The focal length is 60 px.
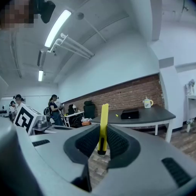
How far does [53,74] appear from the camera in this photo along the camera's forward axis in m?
3.046

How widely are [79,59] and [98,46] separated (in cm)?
105.8

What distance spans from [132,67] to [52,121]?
5.127 meters

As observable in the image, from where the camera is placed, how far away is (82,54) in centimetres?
182.4

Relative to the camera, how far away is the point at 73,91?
2.706 m

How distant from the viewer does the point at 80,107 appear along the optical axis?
2.600 meters

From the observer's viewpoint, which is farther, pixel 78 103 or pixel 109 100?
pixel 78 103

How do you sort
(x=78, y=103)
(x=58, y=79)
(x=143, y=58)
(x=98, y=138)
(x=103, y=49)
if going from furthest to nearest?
(x=58, y=79)
(x=78, y=103)
(x=103, y=49)
(x=143, y=58)
(x=98, y=138)

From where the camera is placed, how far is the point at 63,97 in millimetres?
3593

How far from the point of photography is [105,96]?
1.801 meters

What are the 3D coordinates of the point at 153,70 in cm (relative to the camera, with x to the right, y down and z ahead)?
(119.0, -60.6, 86.7)

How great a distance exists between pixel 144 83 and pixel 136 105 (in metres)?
0.568

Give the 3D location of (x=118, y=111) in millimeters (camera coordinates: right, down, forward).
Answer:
(461, 296, 1221)

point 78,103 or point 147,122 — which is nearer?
point 147,122

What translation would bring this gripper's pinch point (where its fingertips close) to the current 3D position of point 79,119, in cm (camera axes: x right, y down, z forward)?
(-64.6, 69.6, 184.2)

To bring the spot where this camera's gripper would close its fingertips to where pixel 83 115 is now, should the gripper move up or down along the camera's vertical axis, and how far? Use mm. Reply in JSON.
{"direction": "down", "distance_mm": 600}

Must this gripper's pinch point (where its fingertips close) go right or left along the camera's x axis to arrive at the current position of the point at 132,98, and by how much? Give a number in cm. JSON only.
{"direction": "right", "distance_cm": 85.3}

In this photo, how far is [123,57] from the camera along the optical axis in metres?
1.252

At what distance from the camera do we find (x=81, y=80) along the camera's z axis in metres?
2.270

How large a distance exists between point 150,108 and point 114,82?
102.9cm

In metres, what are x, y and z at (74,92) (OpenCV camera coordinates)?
(-1.110, -0.258, 2.642)

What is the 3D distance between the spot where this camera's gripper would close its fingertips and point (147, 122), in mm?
645

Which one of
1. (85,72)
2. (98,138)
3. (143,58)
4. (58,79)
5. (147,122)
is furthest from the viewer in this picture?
(58,79)

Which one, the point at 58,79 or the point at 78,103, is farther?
the point at 58,79

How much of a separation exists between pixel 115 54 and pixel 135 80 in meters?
0.895

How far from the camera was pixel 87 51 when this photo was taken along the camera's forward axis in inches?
67.81

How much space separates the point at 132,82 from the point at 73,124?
2266 mm
